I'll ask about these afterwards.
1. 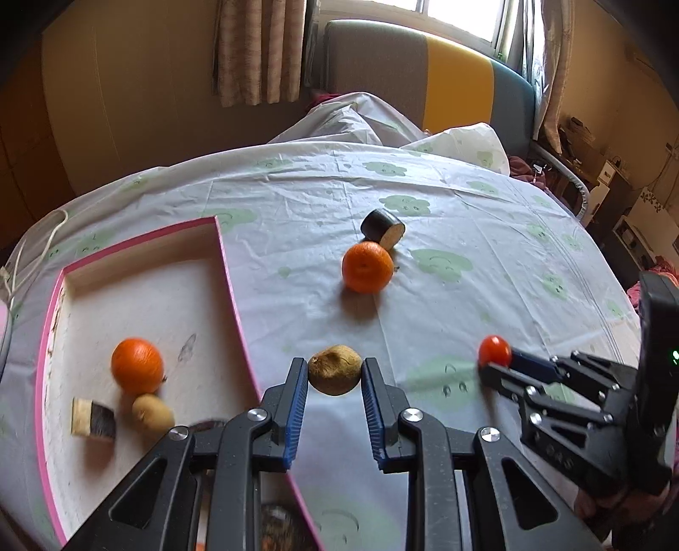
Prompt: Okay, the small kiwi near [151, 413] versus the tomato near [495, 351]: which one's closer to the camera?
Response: the small kiwi

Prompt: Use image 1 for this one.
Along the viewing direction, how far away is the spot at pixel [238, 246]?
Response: about 0.234 metres

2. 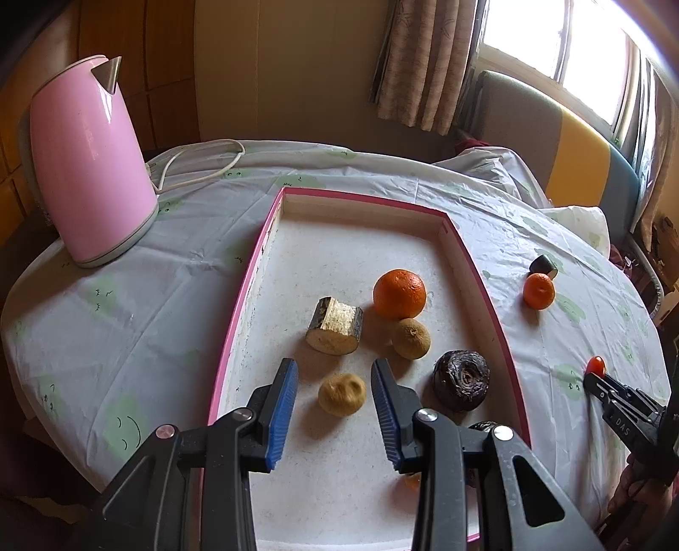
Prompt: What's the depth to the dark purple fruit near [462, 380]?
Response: about 0.147 metres

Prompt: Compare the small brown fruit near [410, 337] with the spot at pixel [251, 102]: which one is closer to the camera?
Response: the small brown fruit near [410, 337]

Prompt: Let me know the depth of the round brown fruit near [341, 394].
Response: about 0.132 metres

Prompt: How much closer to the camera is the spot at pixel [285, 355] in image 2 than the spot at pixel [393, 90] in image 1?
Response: 0.570 metres

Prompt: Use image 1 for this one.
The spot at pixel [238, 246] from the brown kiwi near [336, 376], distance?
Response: about 0.172 metres

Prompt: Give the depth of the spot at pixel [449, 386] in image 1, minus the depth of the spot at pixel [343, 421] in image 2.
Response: 0.024 metres

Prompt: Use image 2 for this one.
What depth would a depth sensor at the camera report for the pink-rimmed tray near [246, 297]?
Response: about 0.171 metres

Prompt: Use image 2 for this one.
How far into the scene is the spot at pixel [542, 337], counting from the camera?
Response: about 0.209 metres

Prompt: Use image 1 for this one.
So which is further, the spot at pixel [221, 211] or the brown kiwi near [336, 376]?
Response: the spot at pixel [221, 211]

